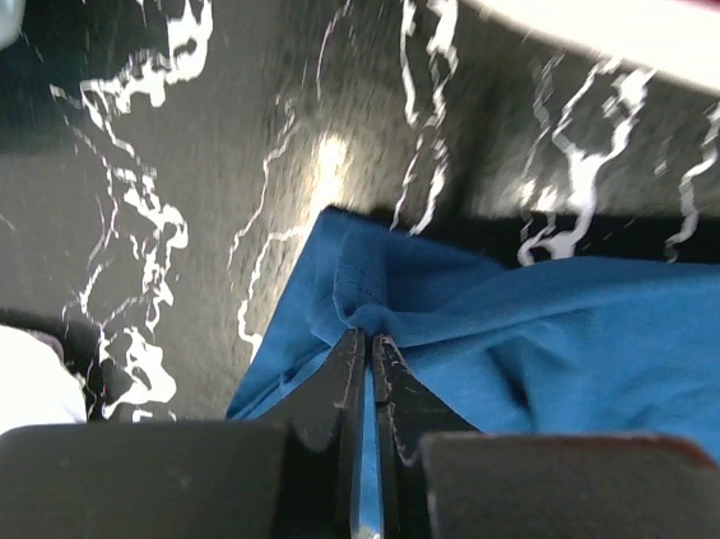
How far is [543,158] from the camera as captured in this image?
0.173 m

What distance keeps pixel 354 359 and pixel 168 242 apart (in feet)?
0.418

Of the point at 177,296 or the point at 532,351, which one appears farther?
the point at 177,296

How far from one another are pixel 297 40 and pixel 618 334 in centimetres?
16.3

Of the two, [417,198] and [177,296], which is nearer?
[417,198]

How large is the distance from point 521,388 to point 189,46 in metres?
0.185

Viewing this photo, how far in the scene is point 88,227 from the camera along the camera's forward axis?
0.217 metres

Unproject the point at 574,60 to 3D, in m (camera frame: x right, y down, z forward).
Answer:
(0.070, -0.069, 0.161)

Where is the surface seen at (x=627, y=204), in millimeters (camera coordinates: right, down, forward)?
(95, -23, 173)

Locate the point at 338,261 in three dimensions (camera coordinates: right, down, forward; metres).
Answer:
(-0.008, -0.003, 0.186)

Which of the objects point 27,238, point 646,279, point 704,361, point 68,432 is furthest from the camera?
point 27,238

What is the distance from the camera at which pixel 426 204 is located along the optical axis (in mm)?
186

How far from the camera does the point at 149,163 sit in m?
0.201

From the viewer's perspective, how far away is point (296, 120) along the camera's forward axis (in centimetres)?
18.5

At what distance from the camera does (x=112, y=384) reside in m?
0.245

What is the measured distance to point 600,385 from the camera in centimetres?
19.8

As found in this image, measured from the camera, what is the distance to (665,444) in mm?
33

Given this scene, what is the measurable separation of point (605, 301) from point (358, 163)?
0.335 ft

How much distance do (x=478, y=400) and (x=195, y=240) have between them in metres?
0.135

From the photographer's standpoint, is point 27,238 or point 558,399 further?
point 27,238

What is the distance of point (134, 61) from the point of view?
0.189 m

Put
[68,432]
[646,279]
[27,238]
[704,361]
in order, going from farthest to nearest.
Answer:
1. [27,238]
2. [704,361]
3. [646,279]
4. [68,432]
